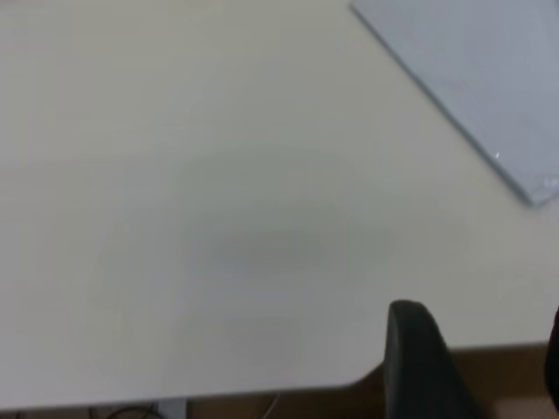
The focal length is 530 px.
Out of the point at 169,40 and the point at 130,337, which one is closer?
the point at 130,337

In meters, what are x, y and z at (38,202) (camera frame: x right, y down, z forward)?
(-0.235, -0.013, 0.515)

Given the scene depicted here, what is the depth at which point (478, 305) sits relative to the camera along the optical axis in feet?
1.578

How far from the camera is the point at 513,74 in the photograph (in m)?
0.582

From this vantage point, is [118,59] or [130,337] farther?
[118,59]

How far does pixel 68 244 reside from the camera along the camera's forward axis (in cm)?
49.7

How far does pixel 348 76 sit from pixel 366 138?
0.081m

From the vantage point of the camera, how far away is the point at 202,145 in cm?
54.7

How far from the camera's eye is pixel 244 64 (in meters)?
0.593

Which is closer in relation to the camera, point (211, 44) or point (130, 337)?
point (130, 337)

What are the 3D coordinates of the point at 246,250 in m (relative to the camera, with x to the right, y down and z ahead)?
(-0.036, 0.033, 0.498)

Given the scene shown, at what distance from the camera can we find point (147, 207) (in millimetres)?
515

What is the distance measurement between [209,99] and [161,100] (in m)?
0.051

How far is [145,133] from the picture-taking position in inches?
21.72

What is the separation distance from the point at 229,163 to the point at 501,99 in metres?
0.294

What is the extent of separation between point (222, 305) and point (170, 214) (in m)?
0.105

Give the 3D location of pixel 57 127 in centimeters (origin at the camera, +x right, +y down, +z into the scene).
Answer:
(-23.3, -9.0, 55.1)

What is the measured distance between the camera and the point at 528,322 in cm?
47.7

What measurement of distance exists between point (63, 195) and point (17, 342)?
0.466ft

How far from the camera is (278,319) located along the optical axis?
47.0cm

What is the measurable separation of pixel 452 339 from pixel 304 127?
9.98 inches
